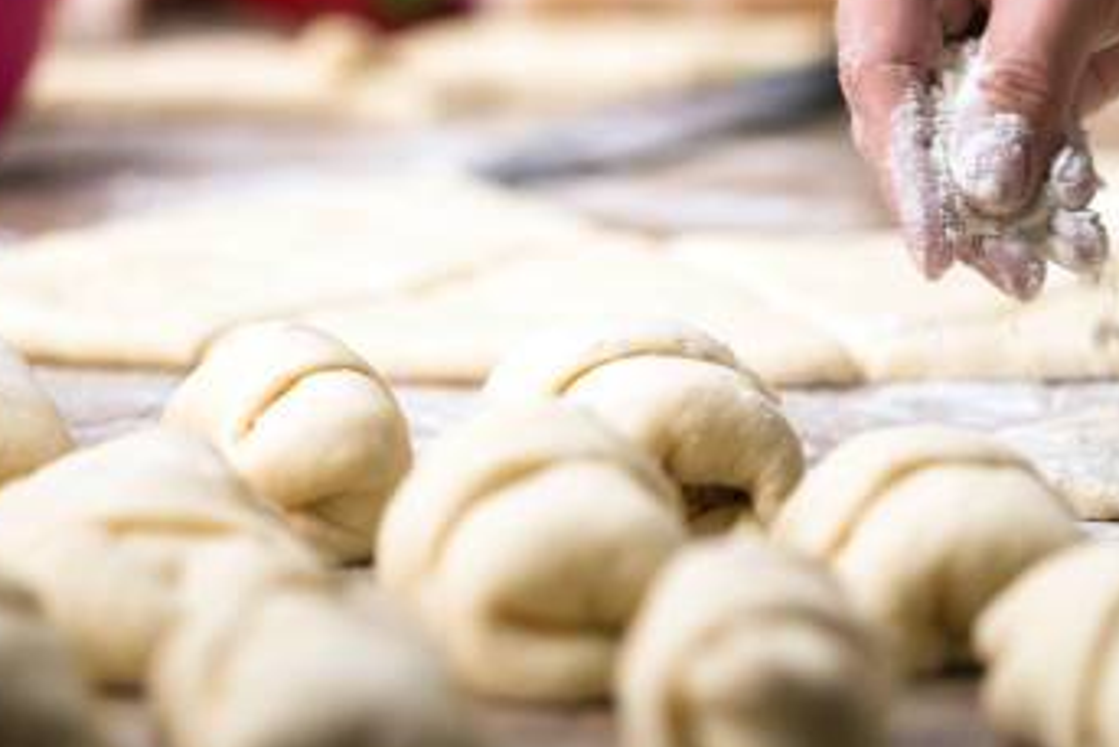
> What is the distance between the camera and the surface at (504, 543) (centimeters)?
75.6 cm
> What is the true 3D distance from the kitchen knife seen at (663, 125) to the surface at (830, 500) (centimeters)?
36.3 cm
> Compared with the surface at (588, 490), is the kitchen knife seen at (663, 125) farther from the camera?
yep
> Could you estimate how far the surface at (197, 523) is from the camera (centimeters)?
76.8 cm
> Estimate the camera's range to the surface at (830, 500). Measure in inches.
30.8 in
